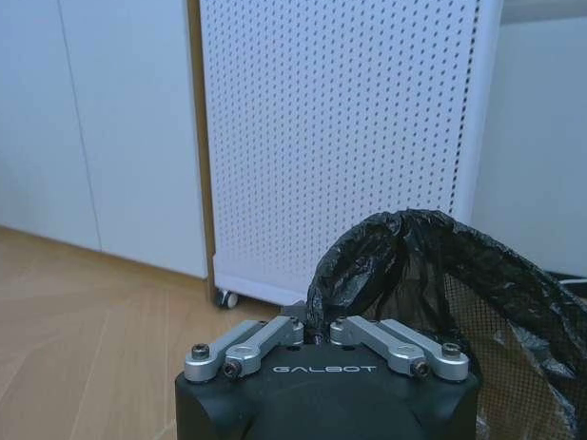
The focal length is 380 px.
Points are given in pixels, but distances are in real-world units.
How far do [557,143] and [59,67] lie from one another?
1254mm

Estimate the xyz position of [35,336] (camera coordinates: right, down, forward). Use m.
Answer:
(-0.565, 0.257, 0.807)

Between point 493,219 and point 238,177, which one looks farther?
point 493,219

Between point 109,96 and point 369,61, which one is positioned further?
point 109,96

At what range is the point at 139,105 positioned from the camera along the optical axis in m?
0.88

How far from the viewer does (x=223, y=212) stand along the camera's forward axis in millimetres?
875

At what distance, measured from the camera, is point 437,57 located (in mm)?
594

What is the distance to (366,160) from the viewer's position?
68.8cm

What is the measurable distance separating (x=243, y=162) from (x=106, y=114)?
15.99 inches

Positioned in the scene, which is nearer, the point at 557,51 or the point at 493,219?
the point at 557,51

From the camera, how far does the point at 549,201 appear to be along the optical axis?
93.5 cm

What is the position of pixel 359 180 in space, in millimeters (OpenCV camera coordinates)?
(123, -75, 702)

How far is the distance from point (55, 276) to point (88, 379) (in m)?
0.54

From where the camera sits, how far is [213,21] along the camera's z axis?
751 millimetres

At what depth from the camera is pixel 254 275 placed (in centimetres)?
86.9

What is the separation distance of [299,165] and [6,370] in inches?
27.10

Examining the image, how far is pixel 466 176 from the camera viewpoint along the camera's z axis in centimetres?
61.8
